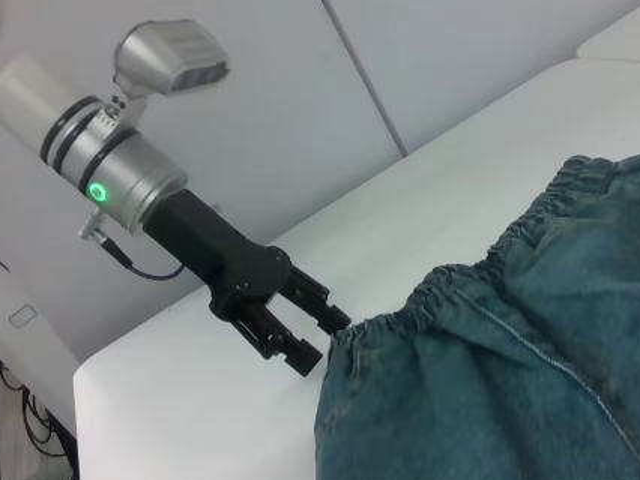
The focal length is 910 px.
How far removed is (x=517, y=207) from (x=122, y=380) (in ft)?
1.259

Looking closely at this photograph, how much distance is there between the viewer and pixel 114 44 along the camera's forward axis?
837mm

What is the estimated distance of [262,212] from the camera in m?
0.942

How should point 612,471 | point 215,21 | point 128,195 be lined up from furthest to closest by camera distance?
1. point 215,21
2. point 128,195
3. point 612,471

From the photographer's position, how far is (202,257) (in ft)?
1.949

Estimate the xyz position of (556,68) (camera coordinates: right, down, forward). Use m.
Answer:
(0.250, -0.182, 0.965)

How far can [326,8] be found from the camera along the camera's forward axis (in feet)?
2.910

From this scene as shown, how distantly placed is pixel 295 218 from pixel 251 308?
36.5cm

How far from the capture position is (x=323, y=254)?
84.2cm

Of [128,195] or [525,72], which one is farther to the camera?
[525,72]

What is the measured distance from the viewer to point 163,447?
66.7 centimetres

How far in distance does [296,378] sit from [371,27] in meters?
0.409

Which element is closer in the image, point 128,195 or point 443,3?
point 128,195

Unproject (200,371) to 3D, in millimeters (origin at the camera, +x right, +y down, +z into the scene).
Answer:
(-99, 109, 753)

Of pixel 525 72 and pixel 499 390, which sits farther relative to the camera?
pixel 525 72

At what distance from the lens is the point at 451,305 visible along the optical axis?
57.1cm

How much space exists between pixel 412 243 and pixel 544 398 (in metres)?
0.297

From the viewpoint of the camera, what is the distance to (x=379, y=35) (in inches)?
35.98

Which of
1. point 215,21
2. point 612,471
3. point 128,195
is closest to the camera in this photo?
point 612,471

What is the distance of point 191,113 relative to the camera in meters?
0.881

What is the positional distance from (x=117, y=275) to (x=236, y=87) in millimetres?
226

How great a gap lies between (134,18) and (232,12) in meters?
0.091

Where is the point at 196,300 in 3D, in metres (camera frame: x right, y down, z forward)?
(-0.124, 0.061, 0.911)
